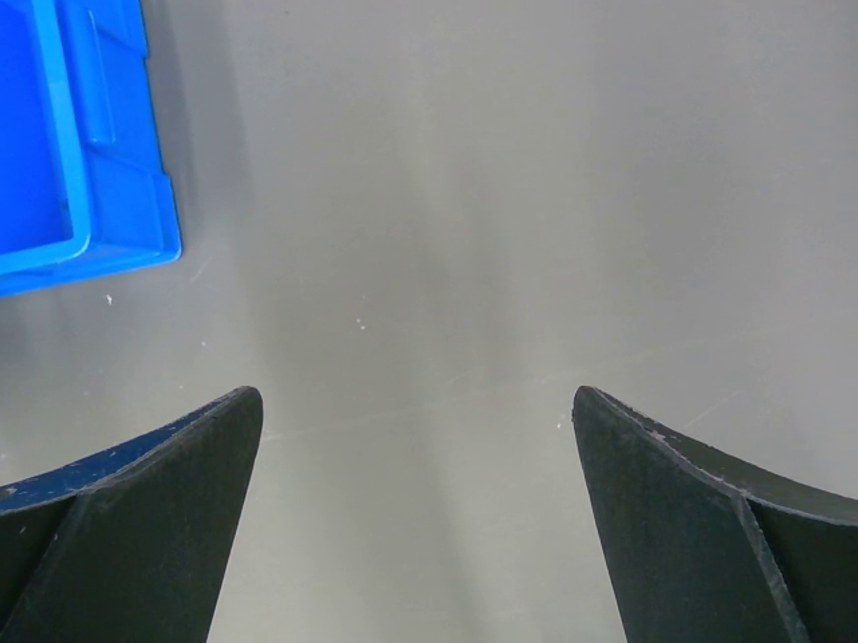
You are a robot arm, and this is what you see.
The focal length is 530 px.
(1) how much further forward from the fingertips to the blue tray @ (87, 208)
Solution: About 13.7cm.
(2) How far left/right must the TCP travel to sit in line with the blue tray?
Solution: 17.0cm left.
